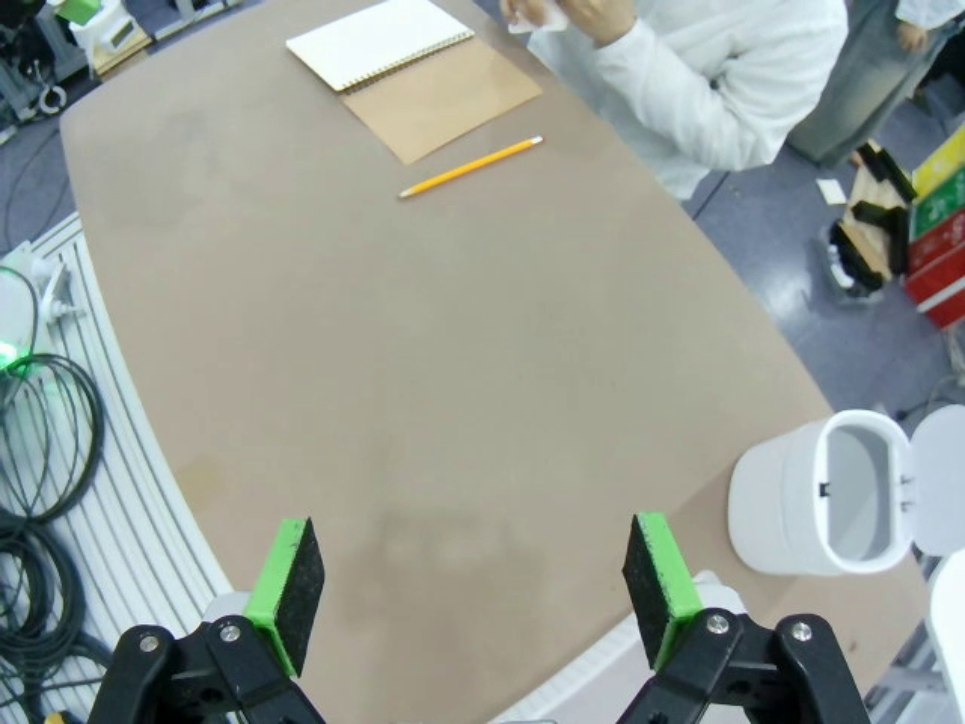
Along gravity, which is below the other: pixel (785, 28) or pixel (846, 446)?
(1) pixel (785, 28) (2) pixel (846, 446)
2
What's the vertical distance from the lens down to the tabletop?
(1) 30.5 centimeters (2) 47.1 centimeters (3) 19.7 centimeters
2
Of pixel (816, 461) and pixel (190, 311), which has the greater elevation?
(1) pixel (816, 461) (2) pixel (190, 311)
1
